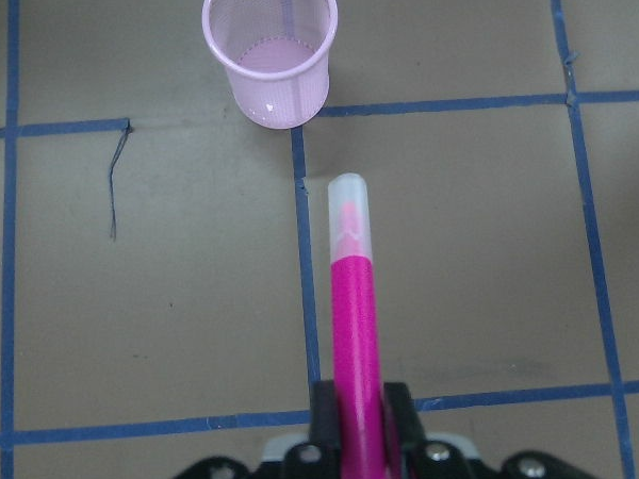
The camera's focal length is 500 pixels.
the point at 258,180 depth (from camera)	0.413 meters
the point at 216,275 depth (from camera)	0.401 meters
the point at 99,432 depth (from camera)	0.383 meters
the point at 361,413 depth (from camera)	0.146 meters
